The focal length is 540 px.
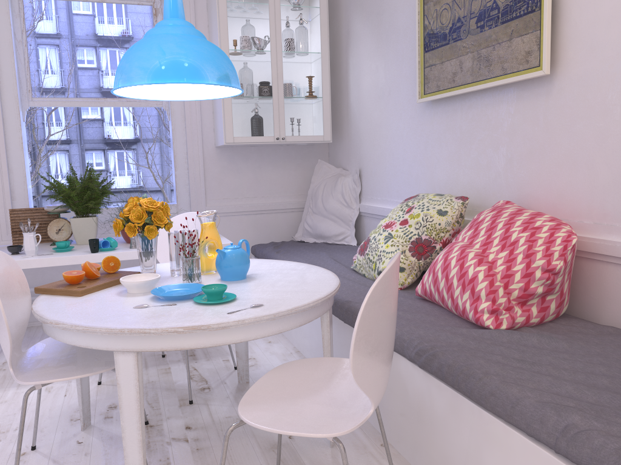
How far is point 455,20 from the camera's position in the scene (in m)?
2.61

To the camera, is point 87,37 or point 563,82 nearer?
point 563,82

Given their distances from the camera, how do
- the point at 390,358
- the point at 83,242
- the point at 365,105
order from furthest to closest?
the point at 365,105
the point at 83,242
the point at 390,358

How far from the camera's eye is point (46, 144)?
267 inches

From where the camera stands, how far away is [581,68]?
2004 mm

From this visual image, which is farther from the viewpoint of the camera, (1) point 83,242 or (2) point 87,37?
(2) point 87,37

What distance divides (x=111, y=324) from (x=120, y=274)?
0.67m

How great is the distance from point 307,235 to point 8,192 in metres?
2.14

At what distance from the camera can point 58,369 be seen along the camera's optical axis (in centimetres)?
180

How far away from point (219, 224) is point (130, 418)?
8.89 feet

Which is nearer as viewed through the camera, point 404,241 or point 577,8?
point 577,8

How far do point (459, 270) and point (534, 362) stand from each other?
0.52m

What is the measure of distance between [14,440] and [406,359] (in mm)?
1624

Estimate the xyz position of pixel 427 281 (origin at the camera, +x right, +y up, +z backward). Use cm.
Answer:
(48, -20, -221)

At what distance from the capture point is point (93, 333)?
1577 mm

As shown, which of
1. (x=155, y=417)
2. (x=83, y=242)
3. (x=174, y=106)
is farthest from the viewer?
(x=174, y=106)

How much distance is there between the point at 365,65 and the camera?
3.72m

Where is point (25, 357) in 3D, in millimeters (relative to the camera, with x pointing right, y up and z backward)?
(-1011, -444, -1906)

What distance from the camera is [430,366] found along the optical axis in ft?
5.64

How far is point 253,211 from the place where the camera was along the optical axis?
432 cm

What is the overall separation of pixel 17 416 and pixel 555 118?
264 centimetres

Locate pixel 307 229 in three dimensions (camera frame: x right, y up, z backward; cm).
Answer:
(-2, 2, -414)

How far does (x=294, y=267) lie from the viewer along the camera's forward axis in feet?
7.77
